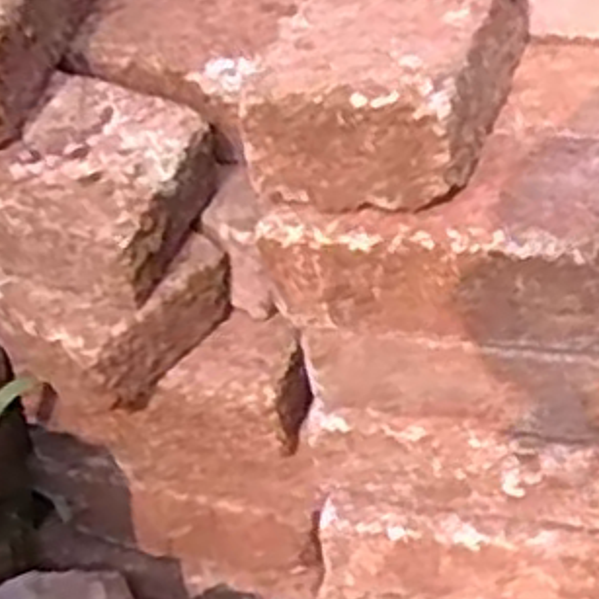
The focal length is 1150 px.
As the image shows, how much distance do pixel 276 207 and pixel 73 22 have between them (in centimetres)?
18.6

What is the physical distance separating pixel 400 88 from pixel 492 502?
243 mm

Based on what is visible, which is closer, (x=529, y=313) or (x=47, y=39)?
(x=529, y=313)

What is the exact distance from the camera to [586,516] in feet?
2.020

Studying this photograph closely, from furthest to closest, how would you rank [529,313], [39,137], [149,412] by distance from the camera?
[149,412]
[39,137]
[529,313]

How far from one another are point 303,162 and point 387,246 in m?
0.056

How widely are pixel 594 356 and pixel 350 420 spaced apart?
14.9 centimetres

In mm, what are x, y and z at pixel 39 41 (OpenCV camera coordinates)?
(-132, -132, 619)

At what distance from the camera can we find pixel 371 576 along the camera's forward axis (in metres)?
0.680

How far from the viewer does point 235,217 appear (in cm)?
65.2

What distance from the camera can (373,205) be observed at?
0.558 m

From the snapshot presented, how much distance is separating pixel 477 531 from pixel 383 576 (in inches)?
2.77

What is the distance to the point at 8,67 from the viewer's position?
0.582 meters

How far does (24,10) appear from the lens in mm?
596

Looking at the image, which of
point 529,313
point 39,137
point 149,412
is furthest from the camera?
point 149,412

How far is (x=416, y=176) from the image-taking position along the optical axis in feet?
1.764

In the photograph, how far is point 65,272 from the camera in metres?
0.605

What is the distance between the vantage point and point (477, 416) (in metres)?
0.601

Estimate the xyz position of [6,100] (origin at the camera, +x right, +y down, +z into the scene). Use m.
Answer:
(-0.140, -0.096, 0.580)

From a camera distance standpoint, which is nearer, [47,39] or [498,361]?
[498,361]

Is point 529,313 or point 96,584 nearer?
point 529,313

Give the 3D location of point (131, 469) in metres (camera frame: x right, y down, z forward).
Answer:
(-0.108, 0.111, 0.757)

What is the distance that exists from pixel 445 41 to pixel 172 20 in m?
0.198
